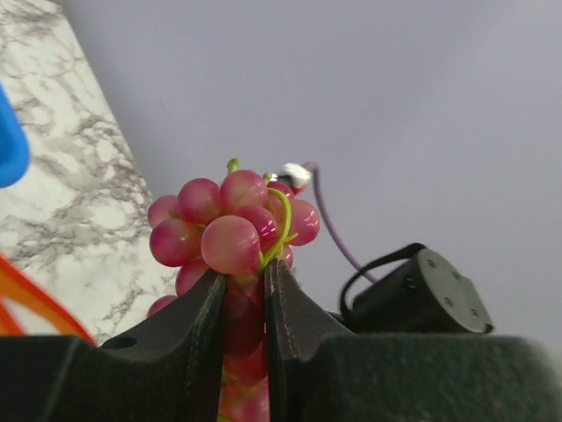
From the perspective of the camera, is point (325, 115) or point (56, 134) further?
point (325, 115)

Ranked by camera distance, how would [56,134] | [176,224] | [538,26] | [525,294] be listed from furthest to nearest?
1. [525,294]
2. [538,26]
3. [56,134]
4. [176,224]

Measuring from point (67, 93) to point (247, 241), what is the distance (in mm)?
625

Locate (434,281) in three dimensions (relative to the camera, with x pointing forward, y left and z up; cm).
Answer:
(23.2, -8.8, -4.1)

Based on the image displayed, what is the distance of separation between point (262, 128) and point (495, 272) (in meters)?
0.49

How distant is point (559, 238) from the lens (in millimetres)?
681

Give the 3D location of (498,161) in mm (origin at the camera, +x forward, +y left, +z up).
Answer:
(667, -359, 82)

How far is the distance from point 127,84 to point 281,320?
762 mm

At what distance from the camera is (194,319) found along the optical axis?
3.39 inches

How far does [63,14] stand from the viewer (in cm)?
68.7

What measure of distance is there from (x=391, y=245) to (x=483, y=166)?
0.20m

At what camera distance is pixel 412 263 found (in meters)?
0.24

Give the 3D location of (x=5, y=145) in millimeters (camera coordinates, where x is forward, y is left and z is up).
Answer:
(324, 232, 55)

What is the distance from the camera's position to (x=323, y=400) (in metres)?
0.03

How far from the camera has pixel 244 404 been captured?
0.419 ft

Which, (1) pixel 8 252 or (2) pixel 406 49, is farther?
(2) pixel 406 49

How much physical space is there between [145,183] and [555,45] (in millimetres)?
708

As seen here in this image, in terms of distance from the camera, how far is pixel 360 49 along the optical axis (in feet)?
2.17

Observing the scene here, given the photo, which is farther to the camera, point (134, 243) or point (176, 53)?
point (176, 53)

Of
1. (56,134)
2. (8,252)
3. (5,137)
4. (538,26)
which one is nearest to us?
(5,137)

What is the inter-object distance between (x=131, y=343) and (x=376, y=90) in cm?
66.9

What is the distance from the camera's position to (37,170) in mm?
500

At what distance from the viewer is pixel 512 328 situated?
2.395 feet
